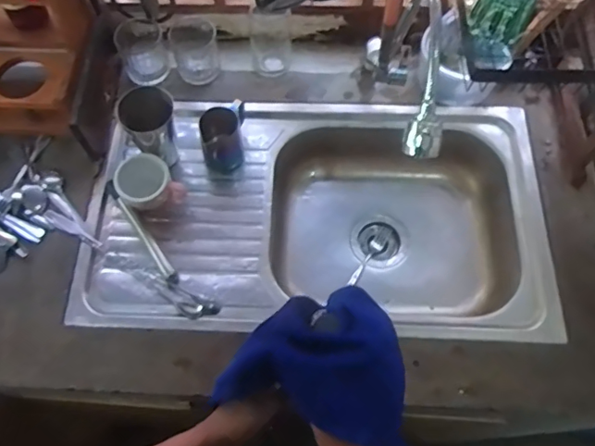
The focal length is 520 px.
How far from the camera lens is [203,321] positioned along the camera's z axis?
2.618 feet

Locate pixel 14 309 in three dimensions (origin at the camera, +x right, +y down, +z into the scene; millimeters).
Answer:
(-449, 137, 803)

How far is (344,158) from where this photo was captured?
1.021m

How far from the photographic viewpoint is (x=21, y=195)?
0.875m

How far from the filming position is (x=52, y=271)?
32.61 inches

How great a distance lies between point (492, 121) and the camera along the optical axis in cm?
95.1

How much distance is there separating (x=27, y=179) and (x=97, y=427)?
476 millimetres

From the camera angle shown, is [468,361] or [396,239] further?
[396,239]

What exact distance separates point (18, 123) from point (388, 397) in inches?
31.69

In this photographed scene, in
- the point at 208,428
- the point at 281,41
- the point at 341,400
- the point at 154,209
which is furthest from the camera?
the point at 281,41

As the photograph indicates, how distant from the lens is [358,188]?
1.066 m

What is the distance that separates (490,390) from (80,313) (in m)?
0.623

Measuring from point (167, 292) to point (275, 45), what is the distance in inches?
20.32

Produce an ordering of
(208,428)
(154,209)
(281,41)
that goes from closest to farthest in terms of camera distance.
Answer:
(208,428), (154,209), (281,41)

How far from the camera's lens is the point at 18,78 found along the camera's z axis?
96.0 centimetres

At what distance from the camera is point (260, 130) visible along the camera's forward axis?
37.95 inches

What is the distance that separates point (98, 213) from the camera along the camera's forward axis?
874mm

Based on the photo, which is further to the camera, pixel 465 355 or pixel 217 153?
pixel 217 153

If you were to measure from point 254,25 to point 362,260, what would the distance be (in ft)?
1.573

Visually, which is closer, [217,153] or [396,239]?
[217,153]

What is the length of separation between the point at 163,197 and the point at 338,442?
0.538 m

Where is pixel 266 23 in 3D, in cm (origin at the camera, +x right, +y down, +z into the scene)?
(-5.9, -36.9, 95.5)

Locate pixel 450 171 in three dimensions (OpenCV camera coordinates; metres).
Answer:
(0.296, -0.100, 1.017)
